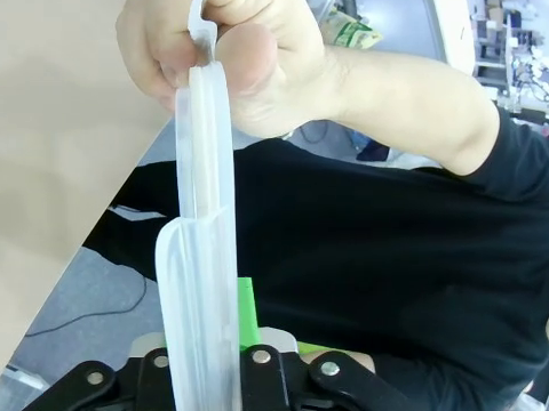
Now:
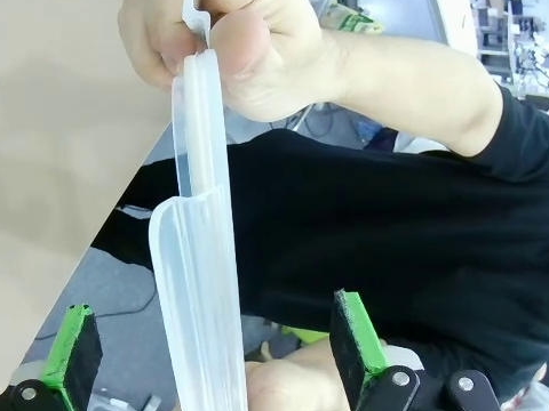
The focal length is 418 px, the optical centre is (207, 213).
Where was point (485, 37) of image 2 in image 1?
[483, 49]
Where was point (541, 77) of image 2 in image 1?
[538, 90]
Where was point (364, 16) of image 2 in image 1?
[362, 24]
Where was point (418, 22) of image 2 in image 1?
[416, 32]
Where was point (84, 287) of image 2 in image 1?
[74, 284]
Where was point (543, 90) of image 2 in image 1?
[539, 104]
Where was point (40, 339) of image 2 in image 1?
[29, 336]
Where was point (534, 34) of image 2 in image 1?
[532, 48]
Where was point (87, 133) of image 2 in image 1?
[82, 132]
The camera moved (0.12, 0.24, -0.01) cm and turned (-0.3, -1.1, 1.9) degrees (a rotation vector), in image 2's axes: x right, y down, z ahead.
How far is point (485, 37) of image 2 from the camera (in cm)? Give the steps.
Match in image 1: (483, 49)
Lens distortion: too large to triangulate
Estimated depth ≈ 366.5 cm
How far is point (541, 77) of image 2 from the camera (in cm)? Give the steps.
Match in image 1: (538, 90)
Lens distortion: too large to triangulate
Estimated depth ≈ 323.1 cm
